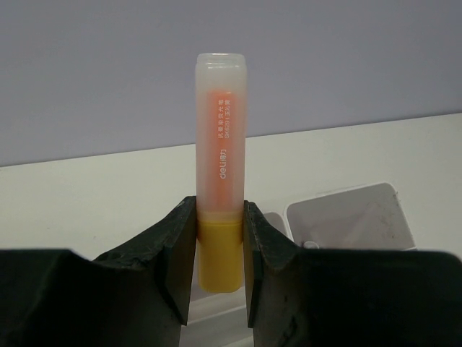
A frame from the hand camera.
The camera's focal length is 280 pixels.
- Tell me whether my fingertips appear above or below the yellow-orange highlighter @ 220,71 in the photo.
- Below.
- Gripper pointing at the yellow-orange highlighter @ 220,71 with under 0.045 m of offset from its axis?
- no
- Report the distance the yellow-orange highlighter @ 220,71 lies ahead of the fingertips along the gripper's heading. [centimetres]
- About 2.7 cm.
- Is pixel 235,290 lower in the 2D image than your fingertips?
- Yes.
